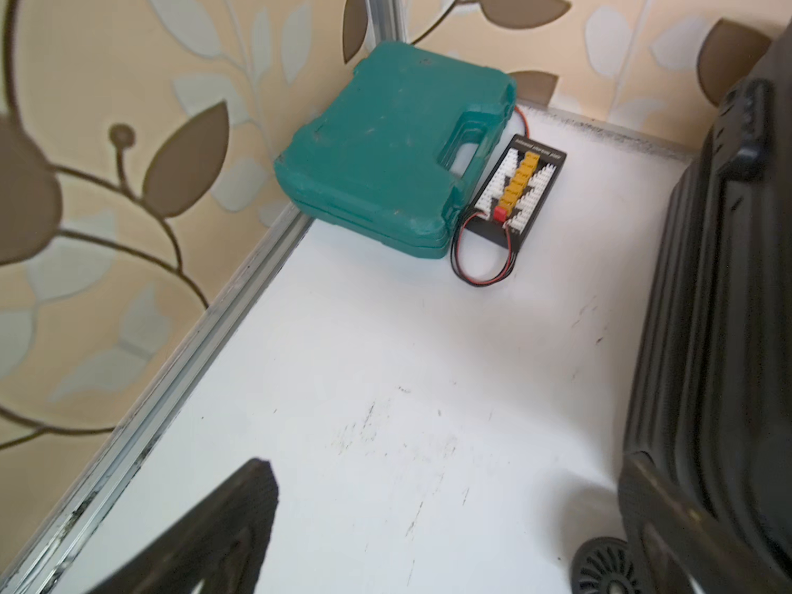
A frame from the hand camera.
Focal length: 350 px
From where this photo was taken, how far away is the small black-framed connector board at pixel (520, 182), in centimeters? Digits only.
37.6

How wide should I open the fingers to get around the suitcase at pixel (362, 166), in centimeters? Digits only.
17.9

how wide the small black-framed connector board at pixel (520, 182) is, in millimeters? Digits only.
66

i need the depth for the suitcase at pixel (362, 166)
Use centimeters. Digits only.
34.3

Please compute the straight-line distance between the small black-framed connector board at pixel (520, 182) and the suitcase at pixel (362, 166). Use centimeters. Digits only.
16.4

